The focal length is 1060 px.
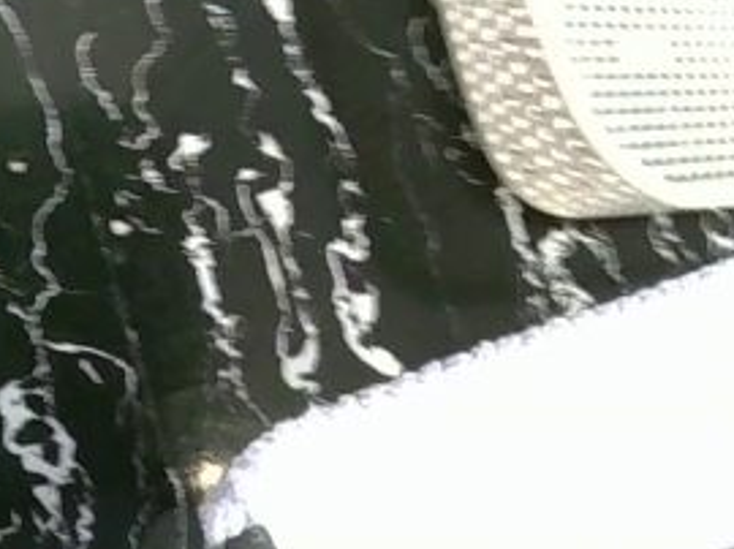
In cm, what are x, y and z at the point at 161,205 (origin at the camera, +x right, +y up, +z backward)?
(-8.9, 3.0, -46.1)

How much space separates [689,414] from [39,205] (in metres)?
0.296

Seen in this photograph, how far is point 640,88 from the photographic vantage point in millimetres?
661

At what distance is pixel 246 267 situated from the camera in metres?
0.476

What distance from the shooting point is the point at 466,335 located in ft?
1.770

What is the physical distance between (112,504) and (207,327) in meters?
0.090

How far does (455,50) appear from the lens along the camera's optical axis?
57.6 centimetres

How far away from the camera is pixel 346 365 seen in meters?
0.492

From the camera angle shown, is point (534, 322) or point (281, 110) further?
point (534, 322)

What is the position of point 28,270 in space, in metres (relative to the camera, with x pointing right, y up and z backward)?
(-0.136, 0.002, -0.416)

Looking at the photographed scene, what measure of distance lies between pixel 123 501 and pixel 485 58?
0.926 ft

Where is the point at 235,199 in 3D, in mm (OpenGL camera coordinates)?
(-60, 33, -484)

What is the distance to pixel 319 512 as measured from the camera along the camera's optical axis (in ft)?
0.521

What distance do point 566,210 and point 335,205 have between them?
13.4 centimetres

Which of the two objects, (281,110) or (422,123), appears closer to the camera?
(281,110)

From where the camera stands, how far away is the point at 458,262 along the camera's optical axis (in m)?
0.550

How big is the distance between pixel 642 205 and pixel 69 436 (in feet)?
1.002

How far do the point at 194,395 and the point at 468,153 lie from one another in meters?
0.216

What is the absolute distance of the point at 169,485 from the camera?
42.4 centimetres

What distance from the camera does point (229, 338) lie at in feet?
1.512
